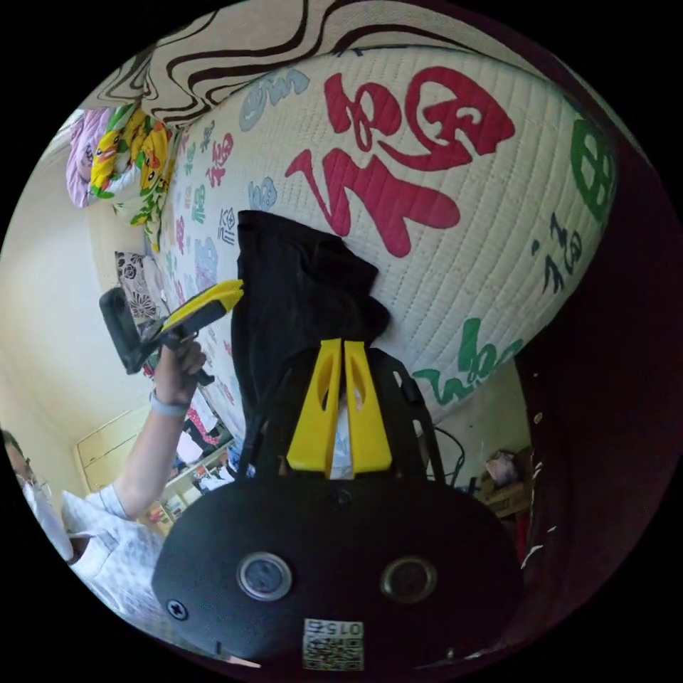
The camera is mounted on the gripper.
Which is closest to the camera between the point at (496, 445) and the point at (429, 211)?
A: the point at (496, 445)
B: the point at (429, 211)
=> B
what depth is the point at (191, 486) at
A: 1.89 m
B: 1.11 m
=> A
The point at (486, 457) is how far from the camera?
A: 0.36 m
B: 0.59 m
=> B
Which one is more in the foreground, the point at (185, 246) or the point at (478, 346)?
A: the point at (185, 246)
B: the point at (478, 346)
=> B
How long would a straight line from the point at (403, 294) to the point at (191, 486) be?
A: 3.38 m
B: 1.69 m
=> A
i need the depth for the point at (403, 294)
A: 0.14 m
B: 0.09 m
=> A
